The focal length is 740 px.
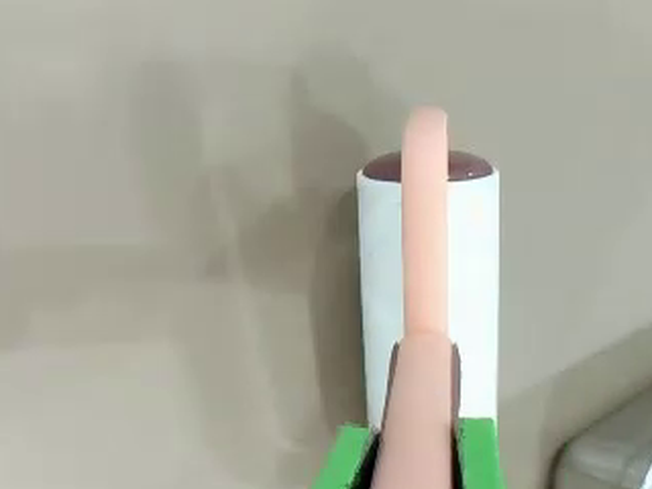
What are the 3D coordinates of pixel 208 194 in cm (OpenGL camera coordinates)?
(-3.5, 1.5, -22.1)

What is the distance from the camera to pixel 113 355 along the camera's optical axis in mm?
206

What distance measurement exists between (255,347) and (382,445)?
0.327 feet

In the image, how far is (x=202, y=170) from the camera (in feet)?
0.719

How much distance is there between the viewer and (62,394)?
197 millimetres

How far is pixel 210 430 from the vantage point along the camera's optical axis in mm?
227

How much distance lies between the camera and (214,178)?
22.2cm

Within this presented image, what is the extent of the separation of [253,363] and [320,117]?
0.274 ft

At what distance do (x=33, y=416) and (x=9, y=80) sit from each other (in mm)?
91

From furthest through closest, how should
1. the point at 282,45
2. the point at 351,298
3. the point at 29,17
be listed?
the point at 351,298 → the point at 282,45 → the point at 29,17

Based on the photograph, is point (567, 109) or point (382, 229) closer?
point (382, 229)

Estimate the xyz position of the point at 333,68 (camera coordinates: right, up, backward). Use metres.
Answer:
(0.002, 0.059, -0.245)

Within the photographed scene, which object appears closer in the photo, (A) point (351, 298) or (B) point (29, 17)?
(B) point (29, 17)

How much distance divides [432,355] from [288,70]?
4.28 inches

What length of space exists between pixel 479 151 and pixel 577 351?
0.120 meters

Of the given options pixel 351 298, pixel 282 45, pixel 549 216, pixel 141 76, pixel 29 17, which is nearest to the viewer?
pixel 29 17

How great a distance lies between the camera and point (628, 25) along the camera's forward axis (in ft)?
1.152

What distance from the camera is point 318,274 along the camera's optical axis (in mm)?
248

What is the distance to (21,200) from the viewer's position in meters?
0.188

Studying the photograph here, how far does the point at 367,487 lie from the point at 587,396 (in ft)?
0.828

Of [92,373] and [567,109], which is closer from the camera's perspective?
[92,373]

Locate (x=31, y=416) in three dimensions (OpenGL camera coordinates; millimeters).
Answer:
(-83, -47, -192)

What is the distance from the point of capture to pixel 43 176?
19.0 cm
